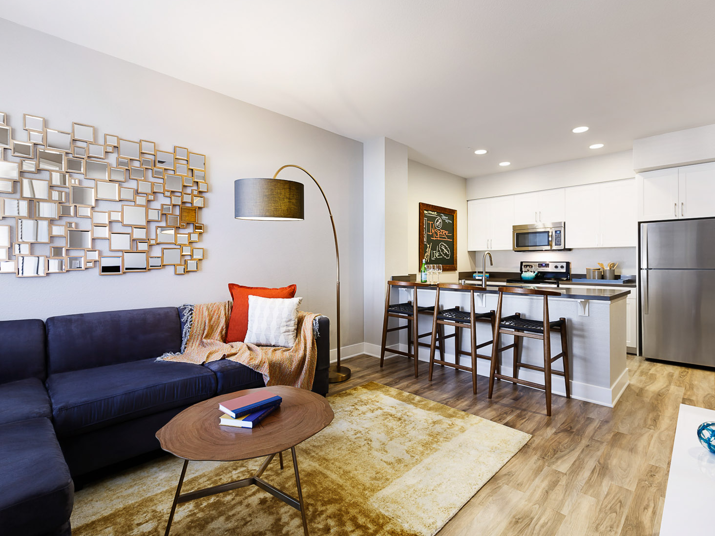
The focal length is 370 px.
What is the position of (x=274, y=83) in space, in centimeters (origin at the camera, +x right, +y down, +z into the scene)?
(-70, -158, 313)

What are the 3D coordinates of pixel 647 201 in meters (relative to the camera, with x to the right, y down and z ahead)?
(3.47, -0.79, 4.17)

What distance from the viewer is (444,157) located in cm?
508

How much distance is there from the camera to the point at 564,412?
278cm

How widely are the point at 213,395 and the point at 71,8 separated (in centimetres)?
253

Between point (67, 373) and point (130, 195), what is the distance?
131 centimetres

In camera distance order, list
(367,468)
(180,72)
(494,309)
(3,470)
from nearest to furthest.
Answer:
1. (3,470)
2. (367,468)
3. (180,72)
4. (494,309)

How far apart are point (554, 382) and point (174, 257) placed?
11.2 ft

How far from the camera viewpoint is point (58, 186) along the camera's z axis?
2578 millimetres

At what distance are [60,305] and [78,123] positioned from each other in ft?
4.21

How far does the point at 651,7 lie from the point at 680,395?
9.97ft

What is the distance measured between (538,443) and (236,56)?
11.3 feet

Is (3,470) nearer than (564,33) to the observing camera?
Yes

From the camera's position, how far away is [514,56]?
8.42 feet

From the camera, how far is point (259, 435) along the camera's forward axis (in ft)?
5.08

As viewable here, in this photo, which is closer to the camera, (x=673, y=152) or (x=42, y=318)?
(x=42, y=318)

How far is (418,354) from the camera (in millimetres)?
3783

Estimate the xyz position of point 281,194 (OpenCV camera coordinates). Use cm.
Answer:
(-54, -54, 268)

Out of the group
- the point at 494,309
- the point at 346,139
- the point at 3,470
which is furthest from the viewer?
the point at 346,139

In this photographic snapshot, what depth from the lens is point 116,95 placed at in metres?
2.84

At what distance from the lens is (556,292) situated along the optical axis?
116 inches

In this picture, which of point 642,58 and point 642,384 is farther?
point 642,384

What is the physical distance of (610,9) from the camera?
2052 mm
